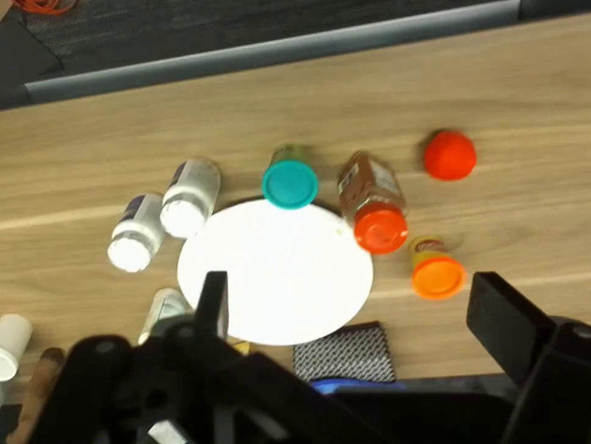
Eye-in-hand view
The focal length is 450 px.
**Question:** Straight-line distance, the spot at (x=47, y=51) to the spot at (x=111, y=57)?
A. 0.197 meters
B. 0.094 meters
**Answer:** A

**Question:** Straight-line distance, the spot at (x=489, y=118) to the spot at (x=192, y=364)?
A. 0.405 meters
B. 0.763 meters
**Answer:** A

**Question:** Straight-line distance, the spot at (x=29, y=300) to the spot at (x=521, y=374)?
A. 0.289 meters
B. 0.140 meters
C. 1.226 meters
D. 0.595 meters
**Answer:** D

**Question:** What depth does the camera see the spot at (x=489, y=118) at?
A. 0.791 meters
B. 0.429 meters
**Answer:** B

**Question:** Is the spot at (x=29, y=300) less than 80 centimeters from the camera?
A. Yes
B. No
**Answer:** A

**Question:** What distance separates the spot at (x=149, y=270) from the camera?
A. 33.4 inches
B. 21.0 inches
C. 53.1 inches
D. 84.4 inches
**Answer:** B

